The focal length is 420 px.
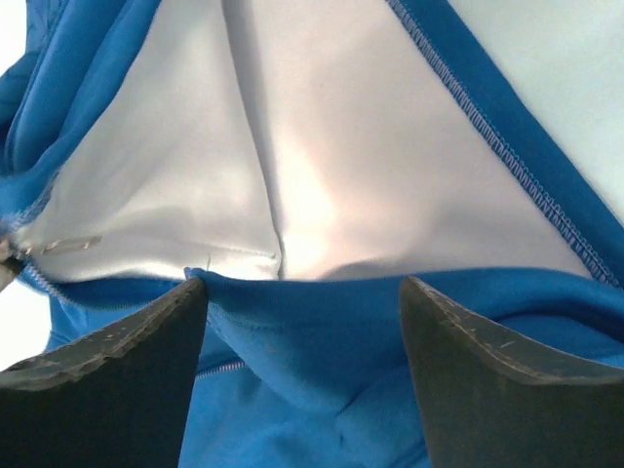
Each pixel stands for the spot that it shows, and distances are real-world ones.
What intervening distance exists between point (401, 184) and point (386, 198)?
0.038 feet

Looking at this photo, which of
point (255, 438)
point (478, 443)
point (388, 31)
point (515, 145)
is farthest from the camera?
point (255, 438)

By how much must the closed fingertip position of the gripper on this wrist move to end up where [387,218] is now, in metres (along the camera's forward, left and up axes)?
(0.091, -0.047, 0.027)

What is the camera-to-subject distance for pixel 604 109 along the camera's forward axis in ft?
0.59

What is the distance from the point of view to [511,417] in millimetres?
69

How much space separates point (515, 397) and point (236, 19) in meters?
0.28

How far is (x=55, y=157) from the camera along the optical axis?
0.16 metres

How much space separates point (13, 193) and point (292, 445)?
23.3 centimetres

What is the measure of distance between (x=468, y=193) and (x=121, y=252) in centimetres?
17.7

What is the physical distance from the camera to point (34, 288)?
185 mm

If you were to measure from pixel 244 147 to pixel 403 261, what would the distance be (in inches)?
4.70

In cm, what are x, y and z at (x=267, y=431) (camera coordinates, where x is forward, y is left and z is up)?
(29.3, 3.1, -13.9)

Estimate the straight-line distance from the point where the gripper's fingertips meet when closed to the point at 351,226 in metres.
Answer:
0.11

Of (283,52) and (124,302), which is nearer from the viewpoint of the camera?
(124,302)

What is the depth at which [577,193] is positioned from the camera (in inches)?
7.38

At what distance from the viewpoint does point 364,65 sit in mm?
236

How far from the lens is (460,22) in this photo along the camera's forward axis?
20.4 cm

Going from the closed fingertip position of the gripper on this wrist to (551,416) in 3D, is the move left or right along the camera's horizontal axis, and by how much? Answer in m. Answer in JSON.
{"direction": "right", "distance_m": 0.037}

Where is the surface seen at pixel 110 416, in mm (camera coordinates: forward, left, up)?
(76, 37, -34)

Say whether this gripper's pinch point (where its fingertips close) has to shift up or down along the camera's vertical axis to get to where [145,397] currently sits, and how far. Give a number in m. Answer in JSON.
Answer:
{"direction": "down", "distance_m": 0.018}

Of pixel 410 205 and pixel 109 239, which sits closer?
pixel 109 239

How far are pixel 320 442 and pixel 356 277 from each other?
11.7 centimetres

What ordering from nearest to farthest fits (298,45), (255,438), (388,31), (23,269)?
(23,269)
(388,31)
(298,45)
(255,438)

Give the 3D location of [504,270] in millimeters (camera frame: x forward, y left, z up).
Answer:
(194, -88, -17)

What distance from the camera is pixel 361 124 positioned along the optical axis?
24.2 centimetres

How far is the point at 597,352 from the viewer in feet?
0.56
